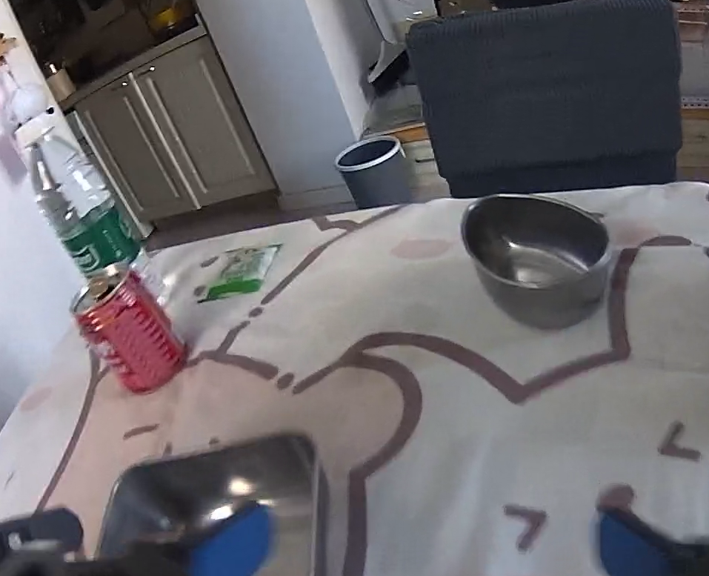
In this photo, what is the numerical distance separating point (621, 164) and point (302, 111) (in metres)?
1.555

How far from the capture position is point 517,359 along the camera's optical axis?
31.5 centimetres

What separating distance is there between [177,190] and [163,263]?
7.062ft

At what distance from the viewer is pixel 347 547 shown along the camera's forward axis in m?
0.257

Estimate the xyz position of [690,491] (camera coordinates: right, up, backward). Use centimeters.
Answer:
(15.7, -9.2, -21.1)

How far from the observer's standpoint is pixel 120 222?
47.8 cm

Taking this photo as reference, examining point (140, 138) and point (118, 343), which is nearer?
point (118, 343)

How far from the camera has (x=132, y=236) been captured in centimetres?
49.1

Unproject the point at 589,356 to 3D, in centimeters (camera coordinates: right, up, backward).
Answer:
(13.6, -3.8, -29.7)

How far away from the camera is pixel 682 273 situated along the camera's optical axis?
1.047 feet

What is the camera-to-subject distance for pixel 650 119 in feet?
2.296

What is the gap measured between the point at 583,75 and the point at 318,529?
701mm

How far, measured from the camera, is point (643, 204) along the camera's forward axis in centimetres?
38.8

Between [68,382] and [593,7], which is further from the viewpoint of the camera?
[593,7]

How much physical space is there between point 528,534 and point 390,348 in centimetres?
16.3

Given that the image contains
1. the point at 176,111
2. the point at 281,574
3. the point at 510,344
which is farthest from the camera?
the point at 176,111

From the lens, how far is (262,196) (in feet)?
8.331
